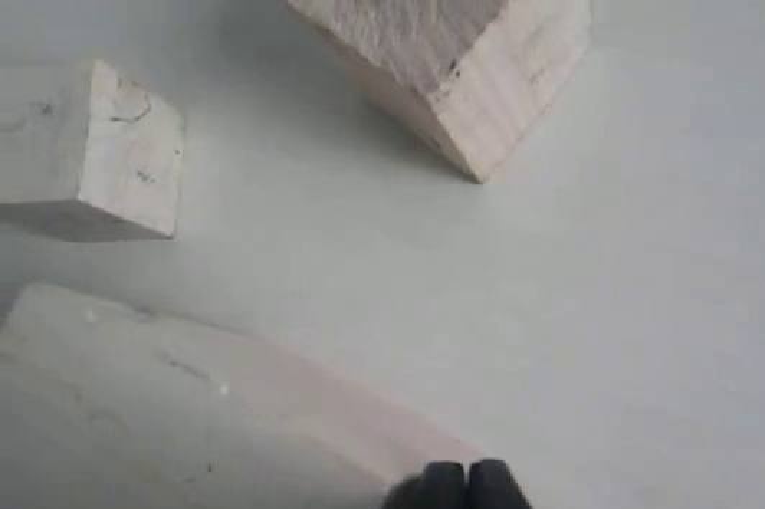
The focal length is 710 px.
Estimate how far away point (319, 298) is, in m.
0.206
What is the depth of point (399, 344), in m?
0.198
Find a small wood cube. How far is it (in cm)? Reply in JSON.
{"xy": [91, 144], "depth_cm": 19.0}
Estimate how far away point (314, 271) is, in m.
0.208
